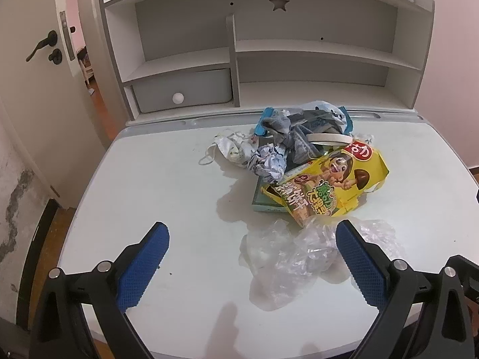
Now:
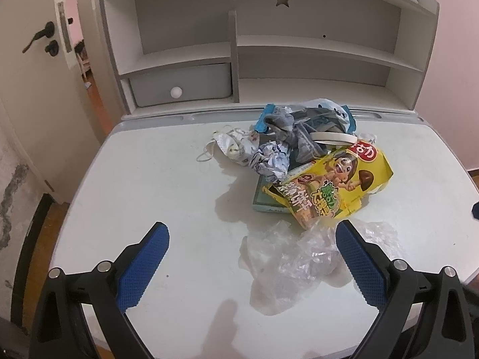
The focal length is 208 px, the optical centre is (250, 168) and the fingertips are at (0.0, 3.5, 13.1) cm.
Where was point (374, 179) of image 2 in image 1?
[369, 177]
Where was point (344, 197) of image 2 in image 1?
[341, 196]
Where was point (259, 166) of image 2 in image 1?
[256, 167]
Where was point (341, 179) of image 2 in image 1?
[336, 178]
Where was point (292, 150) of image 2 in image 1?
[290, 152]
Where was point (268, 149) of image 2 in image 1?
[265, 151]
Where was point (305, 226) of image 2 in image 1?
[302, 224]
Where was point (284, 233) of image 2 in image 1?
[282, 231]
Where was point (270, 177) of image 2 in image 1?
[267, 177]
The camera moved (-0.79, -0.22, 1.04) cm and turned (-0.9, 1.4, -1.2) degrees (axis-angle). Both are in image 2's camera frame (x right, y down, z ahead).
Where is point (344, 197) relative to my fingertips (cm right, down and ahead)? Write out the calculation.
Match in image 1: (341, 196)
Lens distortion: too large to triangulate
Depth ≈ 21.8 cm
Right of the camera ≈ 10.8 cm
Down from the camera ≈ 3.3 cm
Offset = (right, down, depth) - fingertips = (10.8, 3.3, 21.8) - (0.0, 3.5, 13.1) = (10.8, -0.2, 8.7) cm
Between the fingers? no
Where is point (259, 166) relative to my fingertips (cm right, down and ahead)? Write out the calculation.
Match in image 1: (256, 167)
Lens distortion: small
Corrected for the turn = (256, 167) rotated by (0.9, -1.4, 1.2) degrees = (251, 164)
Shift in x = 251 - 259 = -8 px, too small to triangulate
Depth ≈ 21.8 cm
Right of the camera = (x - centre x) · depth / focal length = (259 - 250) · 21.8 / 208 = 0.9 cm
Down from the camera = (y - centre y) · depth / focal length = (166 - 168) · 21.8 / 208 = -0.2 cm
Offset = (right, down, depth) - fingertips = (0.9, -0.2, 21.8) - (0.0, 3.5, 13.1) = (0.9, -3.7, 8.7) cm
Between the fingers? no
